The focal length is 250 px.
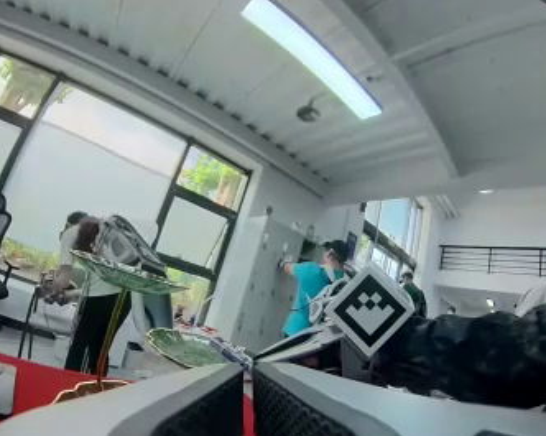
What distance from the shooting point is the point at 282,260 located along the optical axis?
9.094 ft

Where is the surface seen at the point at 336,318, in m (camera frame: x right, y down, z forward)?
(0.063, 0.097, 0.230)

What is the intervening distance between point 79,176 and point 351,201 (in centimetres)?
345.4

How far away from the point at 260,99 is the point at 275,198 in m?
1.315

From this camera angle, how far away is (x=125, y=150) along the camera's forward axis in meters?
2.489

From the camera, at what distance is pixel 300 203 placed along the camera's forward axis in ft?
11.937

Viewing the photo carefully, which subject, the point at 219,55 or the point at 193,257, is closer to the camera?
the point at 219,55

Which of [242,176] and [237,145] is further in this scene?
[242,176]

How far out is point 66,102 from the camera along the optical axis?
208.4cm

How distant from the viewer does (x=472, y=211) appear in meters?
6.106

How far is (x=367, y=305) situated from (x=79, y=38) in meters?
3.240

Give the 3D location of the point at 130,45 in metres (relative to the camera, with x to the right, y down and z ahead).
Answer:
(-1.365, -1.759, 1.997)

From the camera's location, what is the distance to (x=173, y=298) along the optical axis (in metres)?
2.695

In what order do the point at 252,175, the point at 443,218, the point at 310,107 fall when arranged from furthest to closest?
the point at 443,218
the point at 252,175
the point at 310,107

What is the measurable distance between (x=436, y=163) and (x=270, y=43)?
2.139m

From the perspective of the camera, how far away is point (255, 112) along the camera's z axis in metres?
2.746

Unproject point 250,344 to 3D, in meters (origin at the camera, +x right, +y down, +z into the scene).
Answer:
(-0.226, 1.378, 2.494)

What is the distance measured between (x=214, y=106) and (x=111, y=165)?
4.451 feet

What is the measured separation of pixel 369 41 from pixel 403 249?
17.173 feet

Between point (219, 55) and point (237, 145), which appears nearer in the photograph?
point (219, 55)

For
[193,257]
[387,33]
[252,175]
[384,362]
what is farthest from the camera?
[252,175]

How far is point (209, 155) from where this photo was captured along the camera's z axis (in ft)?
10.177

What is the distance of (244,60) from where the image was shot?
2.047m
